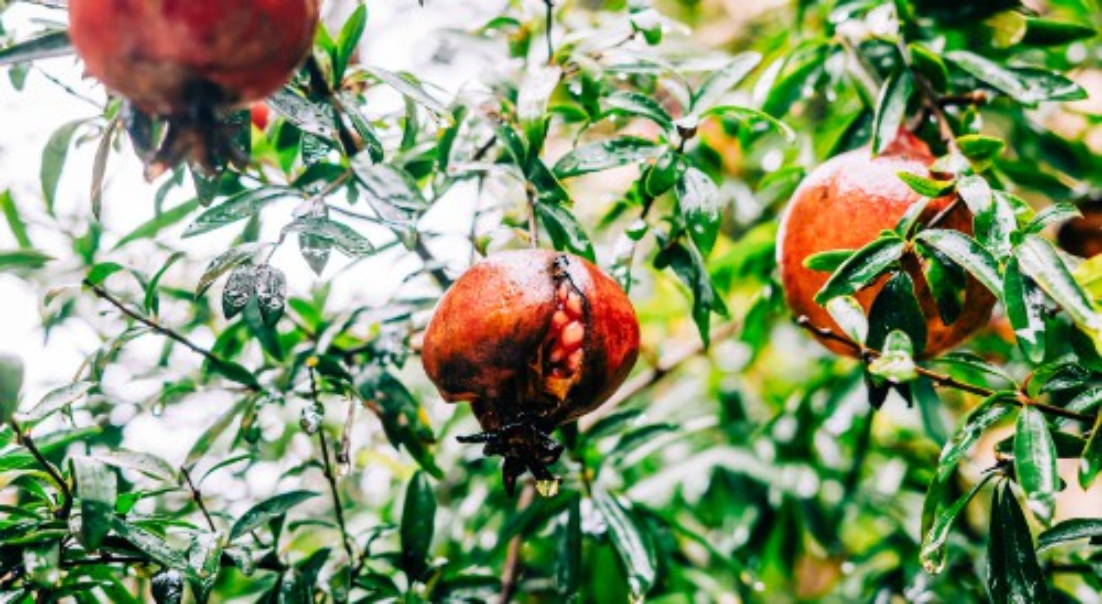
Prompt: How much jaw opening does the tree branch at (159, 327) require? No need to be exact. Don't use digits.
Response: Three millimetres

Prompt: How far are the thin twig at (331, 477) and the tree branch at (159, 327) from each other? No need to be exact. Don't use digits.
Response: One hundred millimetres

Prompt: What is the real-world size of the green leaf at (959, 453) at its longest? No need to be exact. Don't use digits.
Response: Sixty-one millimetres

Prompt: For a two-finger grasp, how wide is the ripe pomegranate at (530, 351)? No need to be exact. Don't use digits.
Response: Eighty millimetres

